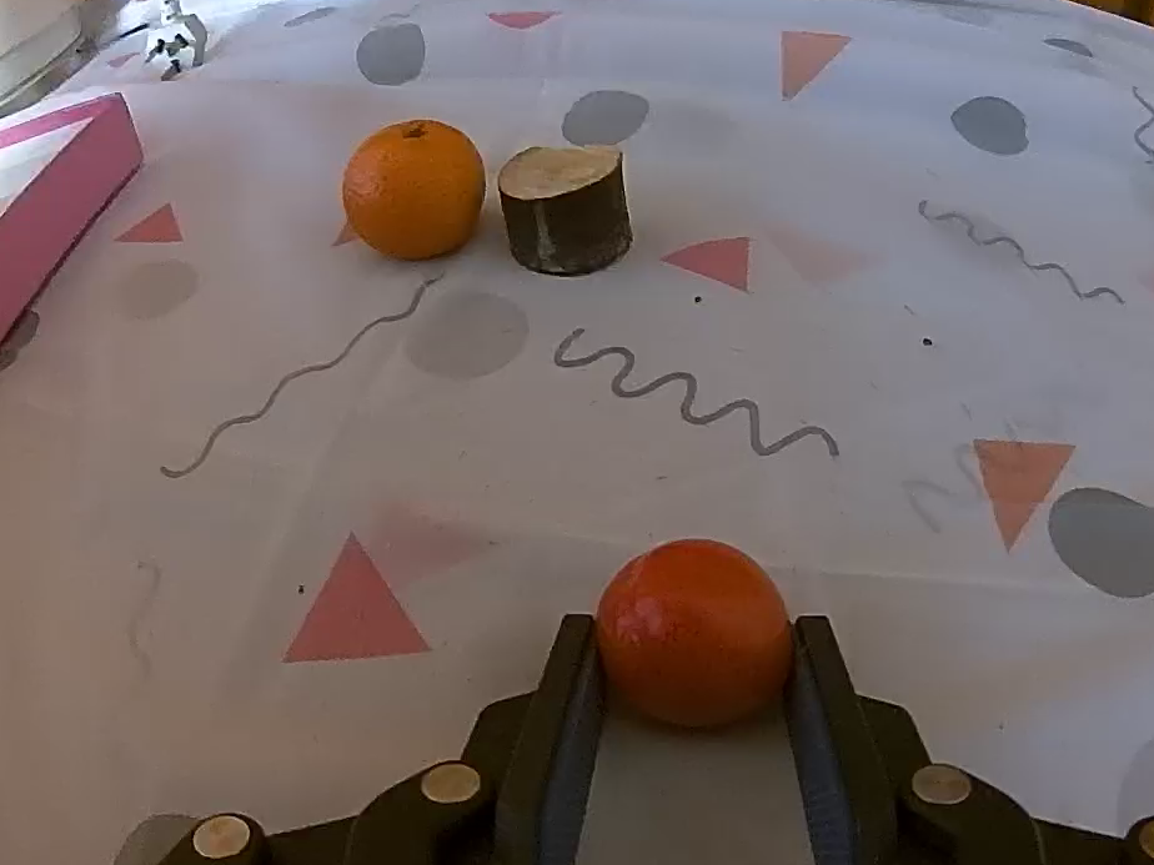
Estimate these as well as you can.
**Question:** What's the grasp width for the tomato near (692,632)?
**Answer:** 28 millimetres.

